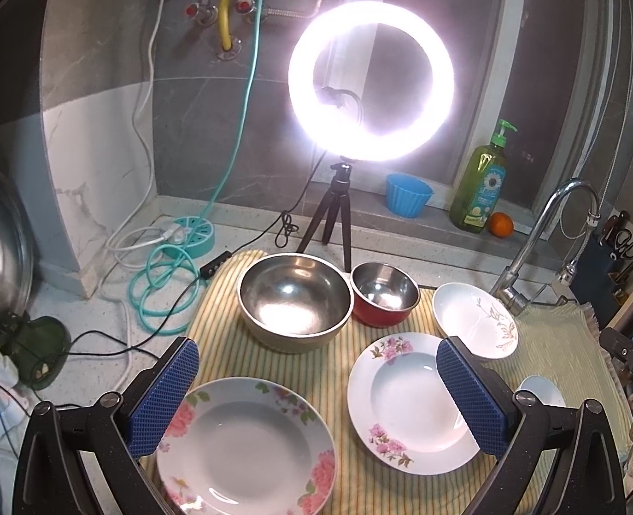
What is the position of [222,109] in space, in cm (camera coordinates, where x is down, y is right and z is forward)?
(-28.1, -18.0, 46.6)

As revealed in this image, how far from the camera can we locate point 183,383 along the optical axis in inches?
3.56

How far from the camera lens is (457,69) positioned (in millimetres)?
485

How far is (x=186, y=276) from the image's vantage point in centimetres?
45.8

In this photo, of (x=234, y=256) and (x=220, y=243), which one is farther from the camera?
(x=220, y=243)

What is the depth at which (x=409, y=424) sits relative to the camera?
28.1 cm

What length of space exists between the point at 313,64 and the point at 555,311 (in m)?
0.708

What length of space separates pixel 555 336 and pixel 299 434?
0.553 meters

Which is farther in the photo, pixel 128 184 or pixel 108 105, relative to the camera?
pixel 128 184

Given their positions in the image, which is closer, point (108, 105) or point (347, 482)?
point (347, 482)

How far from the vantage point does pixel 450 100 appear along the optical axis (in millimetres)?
359

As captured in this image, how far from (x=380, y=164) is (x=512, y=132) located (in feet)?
1.283

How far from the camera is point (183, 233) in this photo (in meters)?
0.485

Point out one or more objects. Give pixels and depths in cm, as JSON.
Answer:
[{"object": "rose plate", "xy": [246, 457], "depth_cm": 22.9}]

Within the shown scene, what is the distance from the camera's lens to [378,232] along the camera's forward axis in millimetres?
594

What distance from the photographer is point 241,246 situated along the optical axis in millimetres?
549

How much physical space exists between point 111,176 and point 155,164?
152mm

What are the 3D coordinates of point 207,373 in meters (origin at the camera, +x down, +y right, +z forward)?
(0.138, -0.130, 0.299)
